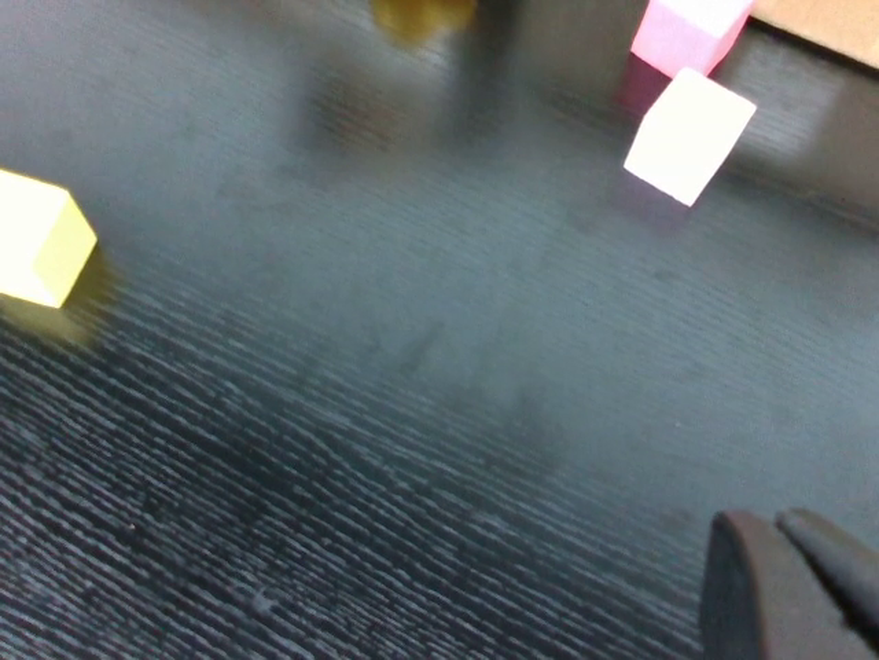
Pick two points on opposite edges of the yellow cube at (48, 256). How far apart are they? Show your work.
Actual size ≈ 4.8 cm
Opposite edges: (48, 183), (48, 305)
Size in the image = 305 - 183 = 122 px
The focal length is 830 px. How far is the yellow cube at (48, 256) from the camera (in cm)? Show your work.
Distance from the camera = focal length * actual size / size in the image = 830 * 4.8 / 122 = 32.7 cm
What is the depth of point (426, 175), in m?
0.381
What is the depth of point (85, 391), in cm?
32.5
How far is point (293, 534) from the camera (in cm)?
31.0
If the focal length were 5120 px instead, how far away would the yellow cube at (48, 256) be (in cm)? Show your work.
Distance from the camera = focal length * actual size / size in the image = 5120 * 4.8 / 122 = 201.4 cm
